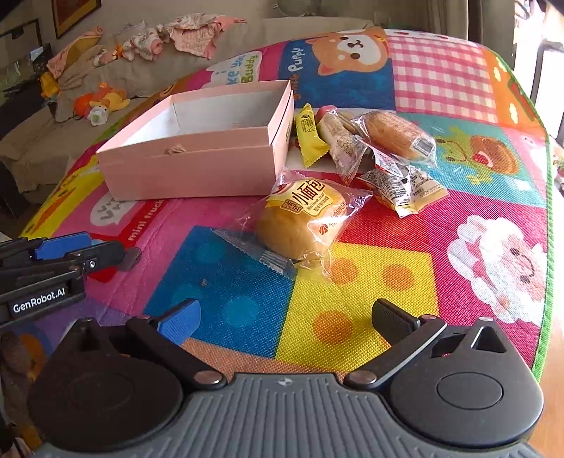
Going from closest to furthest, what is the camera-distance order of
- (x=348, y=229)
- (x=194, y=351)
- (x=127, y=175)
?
(x=194, y=351), (x=348, y=229), (x=127, y=175)

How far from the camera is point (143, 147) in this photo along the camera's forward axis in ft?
0.701

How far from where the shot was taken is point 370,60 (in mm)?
360

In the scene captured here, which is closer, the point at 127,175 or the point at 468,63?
the point at 127,175

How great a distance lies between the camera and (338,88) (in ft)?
1.247

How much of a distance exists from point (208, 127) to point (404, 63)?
13.70 inches

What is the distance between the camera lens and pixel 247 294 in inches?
6.78

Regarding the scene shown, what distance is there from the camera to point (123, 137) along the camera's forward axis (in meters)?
0.263

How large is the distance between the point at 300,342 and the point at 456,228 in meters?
0.166

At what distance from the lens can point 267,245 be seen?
173 millimetres

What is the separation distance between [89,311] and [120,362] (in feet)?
0.522

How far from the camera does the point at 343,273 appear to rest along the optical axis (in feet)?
0.581

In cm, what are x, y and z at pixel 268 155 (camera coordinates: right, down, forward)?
(-1.4, -6.8, 21.0)

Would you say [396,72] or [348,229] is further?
[396,72]

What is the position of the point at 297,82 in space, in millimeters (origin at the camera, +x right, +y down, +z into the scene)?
(21, -268, 397)

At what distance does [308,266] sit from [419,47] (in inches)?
18.14

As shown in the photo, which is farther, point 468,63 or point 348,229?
point 468,63

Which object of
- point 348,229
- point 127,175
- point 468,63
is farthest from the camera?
point 468,63

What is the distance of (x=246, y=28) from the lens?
0.851 m

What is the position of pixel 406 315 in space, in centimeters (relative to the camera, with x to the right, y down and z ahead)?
(5.0, 3.2, 9.7)

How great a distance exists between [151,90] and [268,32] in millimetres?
704

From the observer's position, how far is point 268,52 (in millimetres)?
419

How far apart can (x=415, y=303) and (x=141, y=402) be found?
0.161 metres
